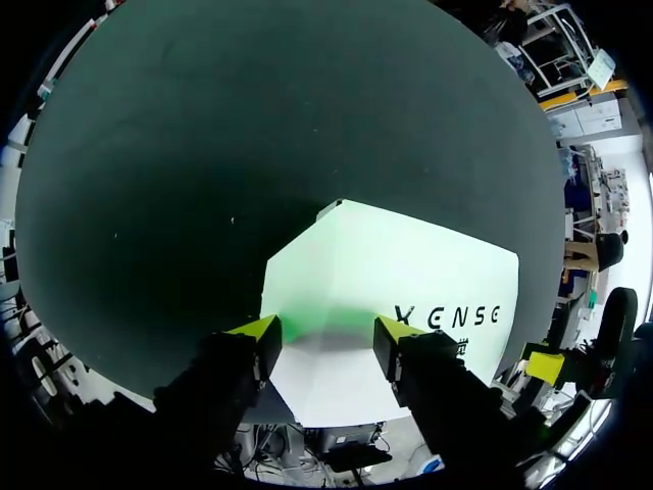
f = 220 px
is the box at pixel (409, 296) more distant from the lens than point (311, 162)

no

depth from camera for point (447, 184)

~17.1 centimeters

Report the point-to-point distance between the box at pixel (409, 296) and point (240, 152).

~14.0 centimeters

which is deeper point (451, 158) or point (474, 303)

point (451, 158)

What's the depth to point (176, 212)?

~11.8 centimeters

